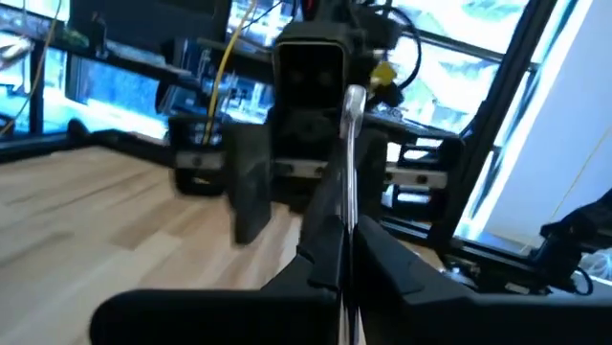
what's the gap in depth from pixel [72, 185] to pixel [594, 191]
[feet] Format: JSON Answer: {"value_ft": 6.9}
